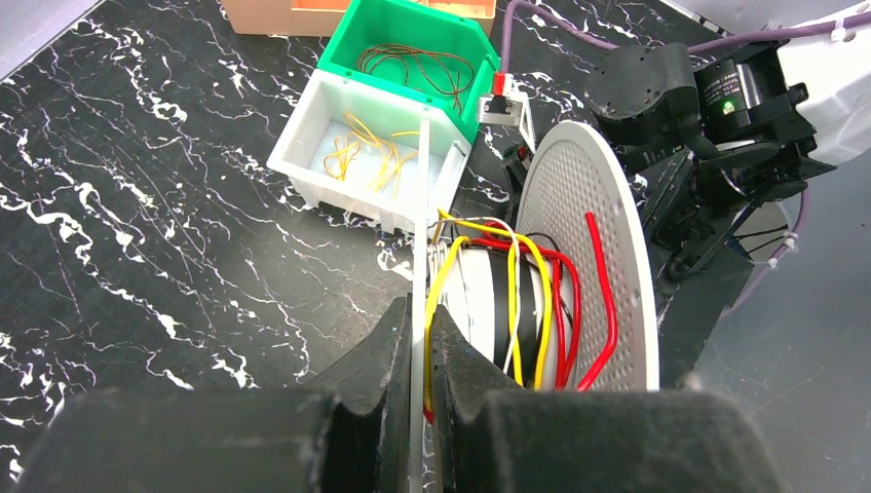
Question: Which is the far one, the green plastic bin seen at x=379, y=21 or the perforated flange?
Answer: The green plastic bin.

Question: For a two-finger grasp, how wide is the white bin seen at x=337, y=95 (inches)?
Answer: 5.1 in.

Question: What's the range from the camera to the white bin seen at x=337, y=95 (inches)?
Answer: 18.6 in.

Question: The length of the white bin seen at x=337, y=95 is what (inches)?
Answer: 7.3 in.

